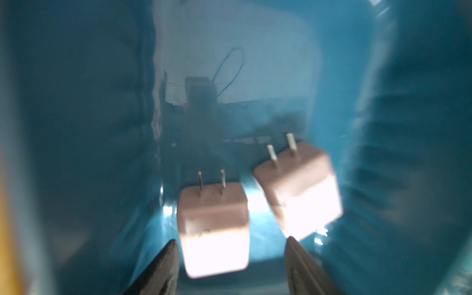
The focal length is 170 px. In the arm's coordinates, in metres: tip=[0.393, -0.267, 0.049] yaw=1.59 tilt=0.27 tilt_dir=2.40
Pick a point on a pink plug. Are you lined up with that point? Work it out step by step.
Pink plug: at (213, 217)
Spot straight below the gripper: (232, 244)
Gap right in the picture ≈ -0.010 m
Gap up in the picture ≈ 0.016 m
Picture right, in the arm's axes = (cos(yaw), sin(yaw)) = (cos(1.59), sin(1.59)) = (-0.019, 1.000)
Picture up, in the arm's axes = (-sin(yaw), cos(yaw)) = (-1.000, -0.019)
Move = gap right * picture right + gap up * picture up = -0.010 * (-0.019, 1.000) + 0.016 * (-1.000, -0.019) = (-0.016, -0.010) m
New position = tip + move = (0.393, -0.267) + (-0.016, -0.010) = (0.377, -0.277) m
Length of the move = sqrt((-0.016)^2 + (-0.010)^2) = 0.019 m
Lined up (within 0.02 m)? 0.019 < 0.02, so yes
